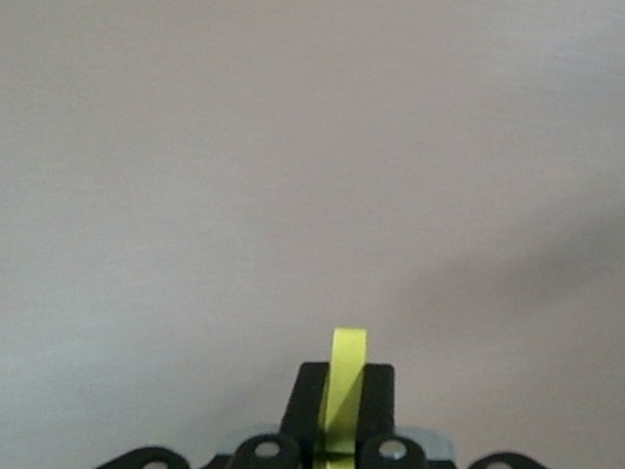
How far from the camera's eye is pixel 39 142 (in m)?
0.28

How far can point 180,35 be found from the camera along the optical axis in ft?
0.87

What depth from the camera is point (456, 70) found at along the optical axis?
0.813 ft

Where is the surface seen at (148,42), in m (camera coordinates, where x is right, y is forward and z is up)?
(-0.067, 0.267, 0.079)

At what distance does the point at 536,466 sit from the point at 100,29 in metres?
0.24

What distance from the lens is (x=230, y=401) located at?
0.27 metres

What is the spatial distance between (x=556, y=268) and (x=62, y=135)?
0.21m

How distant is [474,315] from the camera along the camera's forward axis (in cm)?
25.2

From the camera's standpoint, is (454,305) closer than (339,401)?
No

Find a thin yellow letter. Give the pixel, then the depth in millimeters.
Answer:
(346,358), 159 millimeters

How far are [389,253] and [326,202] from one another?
32mm

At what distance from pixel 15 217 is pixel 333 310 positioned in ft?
0.45

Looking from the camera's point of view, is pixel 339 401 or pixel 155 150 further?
pixel 155 150

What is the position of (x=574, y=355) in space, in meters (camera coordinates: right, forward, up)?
(0.103, 0.247, -0.047)

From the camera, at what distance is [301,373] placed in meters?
0.16

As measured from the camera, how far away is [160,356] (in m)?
0.27

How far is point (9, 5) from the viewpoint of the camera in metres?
0.28

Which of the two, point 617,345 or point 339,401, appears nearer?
point 339,401
